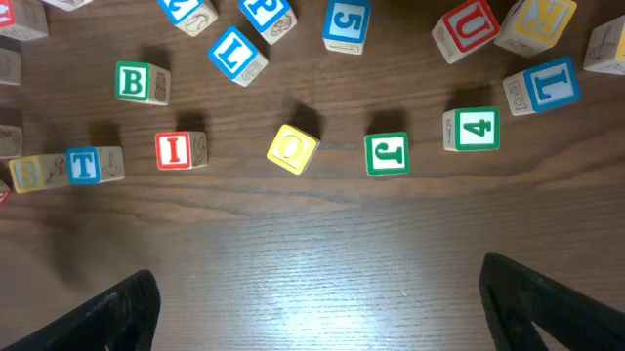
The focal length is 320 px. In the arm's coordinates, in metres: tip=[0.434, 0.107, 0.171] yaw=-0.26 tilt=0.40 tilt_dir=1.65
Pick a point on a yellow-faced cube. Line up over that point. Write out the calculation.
Yellow-faced cube: pixel (294, 146)
Going straight down, the gripper lands at: (339, 204)
Error right in the image ~ -0.033 m
Error up in the image ~ 0.047 m
Image right, in the arm's axes = (cos(yaw), sin(yaw)) = (cos(-0.26), sin(-0.26)) = (0.966, -0.257)
Image up, in the arm's axes = (-sin(yaw), cos(yaw)) = (0.257, 0.966)
Move = error right * image right + error up * image up = -0.033 * (0.966, -0.257) + 0.047 * (0.257, 0.966) = (-0.020, 0.054) m
Target = tip + move = (0.434, 0.107) + (-0.020, 0.054) = (0.414, 0.161) m
Length of the move = sqrt((-0.020)**2 + 0.054**2) = 0.058 m
Lined up already (within 0.02 m)? 0.058 >= 0.02, so no
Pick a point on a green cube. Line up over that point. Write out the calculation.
Green cube: pixel (142, 79)
Going straight down, the gripper lands at: (339, 204)
Error right in the image ~ -0.156 m
Error up in the image ~ 0.100 m
Image right, in the arm's axes = (cos(yaw), sin(yaw)) = (cos(-0.26), sin(-0.26)) = (0.966, -0.257)
Image up, in the arm's axes = (-sin(yaw), cos(yaw)) = (0.257, 0.966)
Move = error right * image right + error up * image up = -0.156 * (0.966, -0.257) + 0.100 * (0.257, 0.966) = (-0.125, 0.137) m
Target = tip + move = (0.434, 0.107) + (-0.125, 0.137) = (0.309, 0.244) m
Length of the move = sqrt((-0.125)**2 + 0.137**2) = 0.185 m
Lined up already (within 0.02 m)? 0.185 >= 0.02, so no
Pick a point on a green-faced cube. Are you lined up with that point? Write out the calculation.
Green-faced cube: pixel (470, 123)
Going straight down, the gripper lands at: (339, 204)
Error right in the image ~ 0.092 m
Error up in the image ~ 0.065 m
Image right, in the arm's axes = (cos(yaw), sin(yaw)) = (cos(-0.26), sin(-0.26)) = (0.966, -0.257)
Image up, in the arm's axes = (-sin(yaw), cos(yaw)) = (0.257, 0.966)
Move = error right * image right + error up * image up = 0.092 * (0.966, -0.257) + 0.065 * (0.257, 0.966) = (0.106, 0.039) m
Target = tip + move = (0.434, 0.107) + (0.106, 0.039) = (0.540, 0.146) m
Length of the move = sqrt(0.106**2 + 0.039**2) = 0.113 m
Lined up (within 0.02 m)? 0.113 >= 0.02, so no
